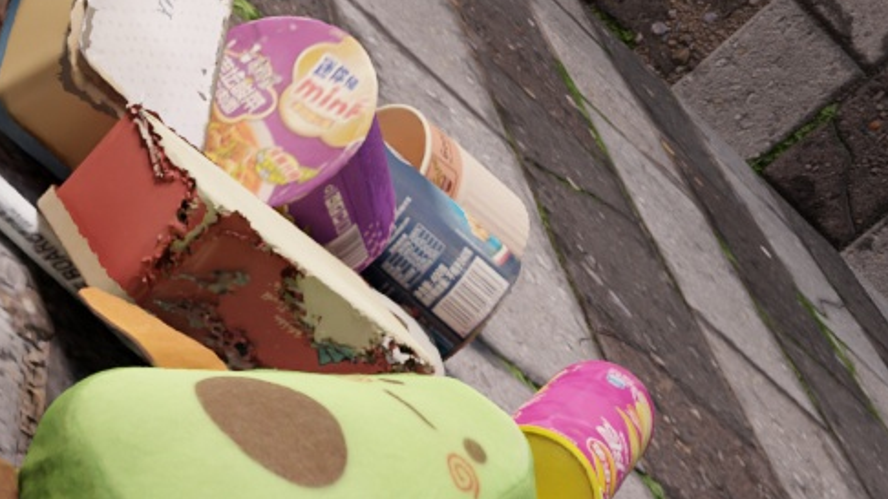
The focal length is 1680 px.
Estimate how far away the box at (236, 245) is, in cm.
68.8
